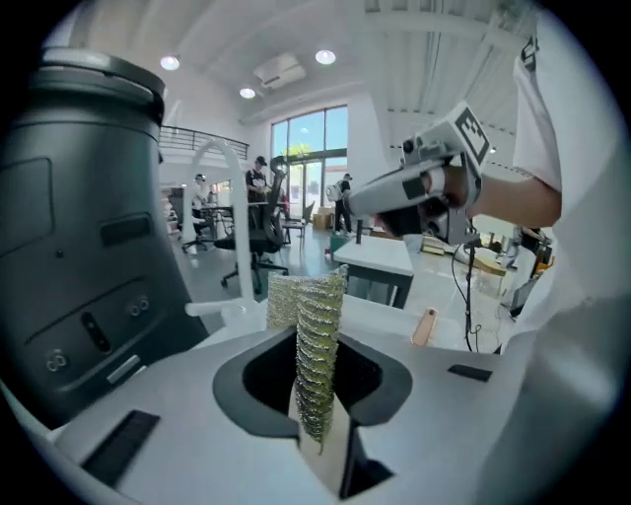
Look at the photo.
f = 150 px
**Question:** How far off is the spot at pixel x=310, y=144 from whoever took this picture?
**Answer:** It's 15.4 ft away.

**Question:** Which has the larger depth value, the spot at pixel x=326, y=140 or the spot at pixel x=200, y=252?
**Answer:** It's the spot at pixel x=326, y=140.

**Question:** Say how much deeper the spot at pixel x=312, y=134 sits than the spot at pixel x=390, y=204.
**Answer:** Around 14.4 ft deeper.

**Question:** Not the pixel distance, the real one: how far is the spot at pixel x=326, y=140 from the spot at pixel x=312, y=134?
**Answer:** Estimated: 2.1 ft.

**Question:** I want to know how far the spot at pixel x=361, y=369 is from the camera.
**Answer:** Roughly 0.2 ft from the viewpoint.

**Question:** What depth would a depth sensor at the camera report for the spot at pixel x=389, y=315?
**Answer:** I'd say 1.1 ft.

